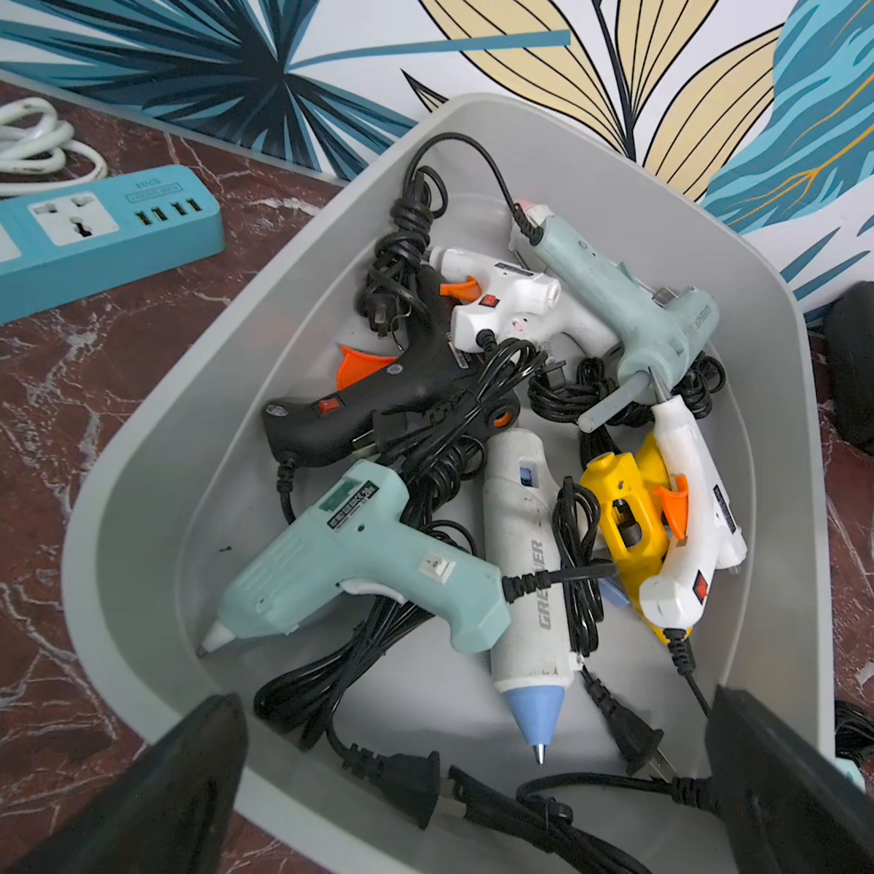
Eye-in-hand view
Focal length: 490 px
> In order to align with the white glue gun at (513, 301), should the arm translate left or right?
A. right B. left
A
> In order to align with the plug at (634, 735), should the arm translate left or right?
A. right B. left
A
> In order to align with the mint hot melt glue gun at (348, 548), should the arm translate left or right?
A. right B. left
B
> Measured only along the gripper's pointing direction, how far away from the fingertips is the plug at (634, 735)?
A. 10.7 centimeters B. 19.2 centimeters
A
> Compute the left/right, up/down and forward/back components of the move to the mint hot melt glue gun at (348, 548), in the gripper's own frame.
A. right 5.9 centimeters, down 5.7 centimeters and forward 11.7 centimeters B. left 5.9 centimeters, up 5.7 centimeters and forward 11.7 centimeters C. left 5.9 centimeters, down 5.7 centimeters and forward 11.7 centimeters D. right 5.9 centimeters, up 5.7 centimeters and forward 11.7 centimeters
C
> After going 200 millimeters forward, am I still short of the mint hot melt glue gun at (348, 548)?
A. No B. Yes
A
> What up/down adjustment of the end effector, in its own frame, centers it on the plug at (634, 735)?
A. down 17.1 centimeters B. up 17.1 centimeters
A
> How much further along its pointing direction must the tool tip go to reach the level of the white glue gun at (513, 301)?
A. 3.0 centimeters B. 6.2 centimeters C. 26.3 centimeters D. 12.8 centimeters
C
